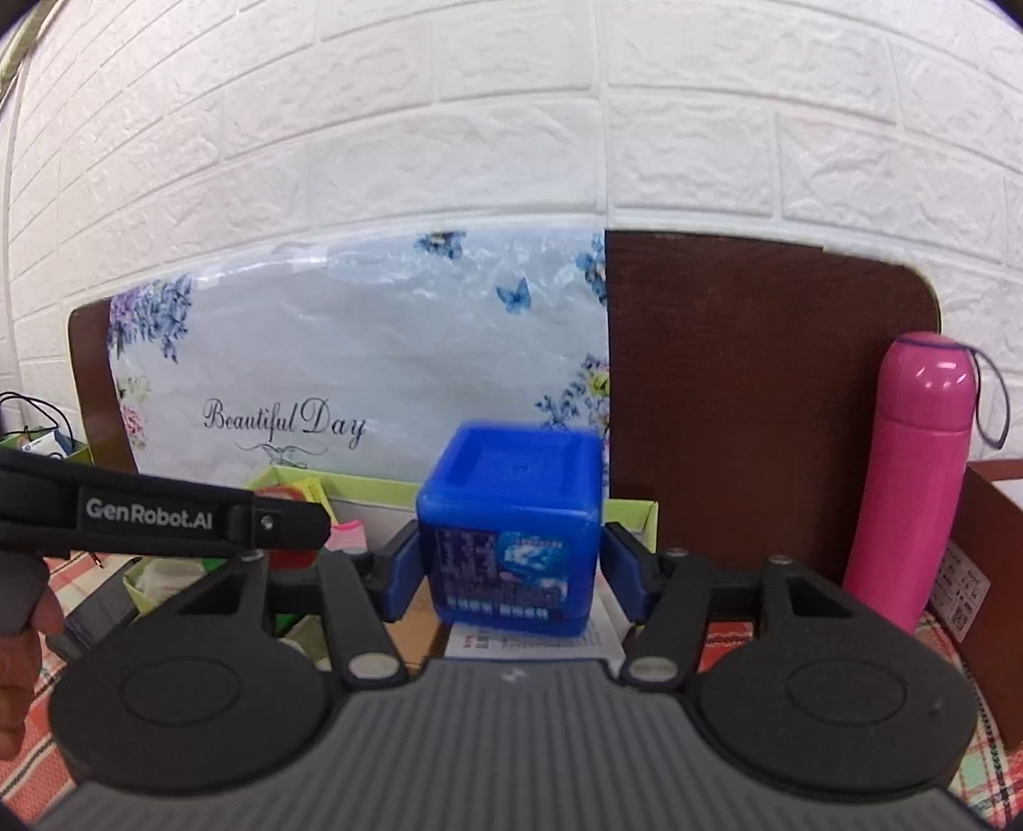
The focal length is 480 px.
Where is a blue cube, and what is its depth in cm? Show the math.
Position in the image: (509, 503)
Edges: (418, 520), (599, 536)
Apparent size = sqrt((599 - 418)**2 + (536 - 520)**2) = 182 px
Real size ~ 5.0 cm
Depth = focal length * real size / apparent size = 480 * 5.0 / 182 = 13.2 cm
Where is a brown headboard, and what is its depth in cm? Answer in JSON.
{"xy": [747, 350], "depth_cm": 23.5}
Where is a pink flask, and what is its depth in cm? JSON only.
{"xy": [889, 549], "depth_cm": 19.4}
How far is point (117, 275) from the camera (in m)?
0.369
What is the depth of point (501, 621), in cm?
13.4
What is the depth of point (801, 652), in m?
0.053
